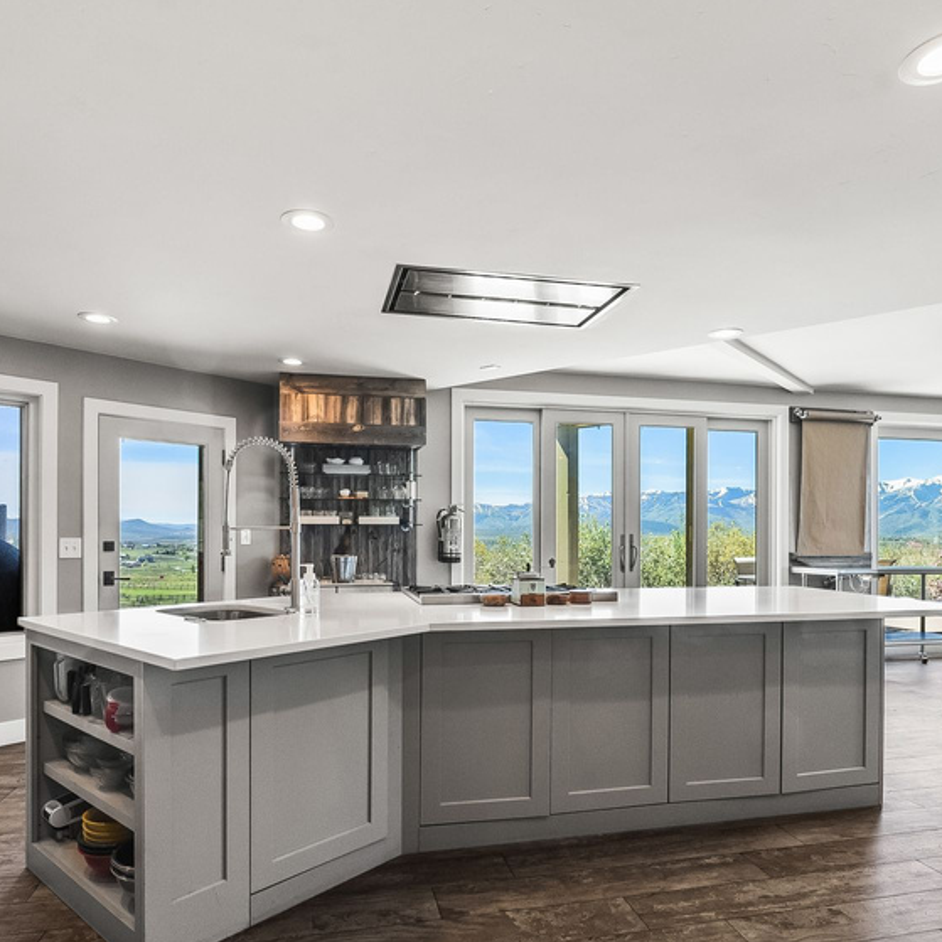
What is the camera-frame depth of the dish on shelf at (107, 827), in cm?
234.4
